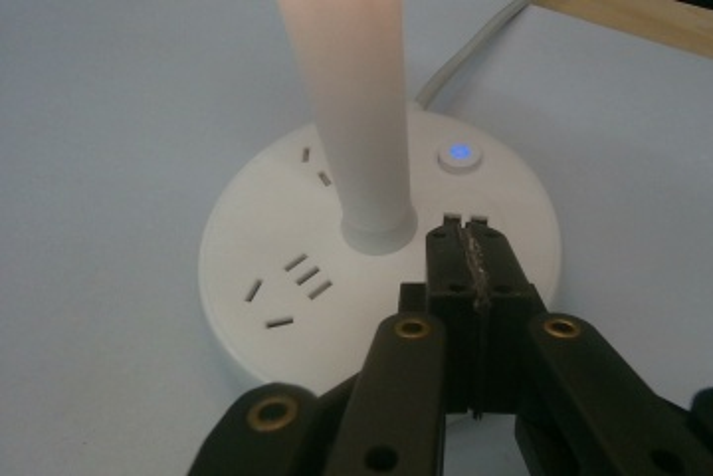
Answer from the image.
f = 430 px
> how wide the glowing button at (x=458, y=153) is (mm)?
15
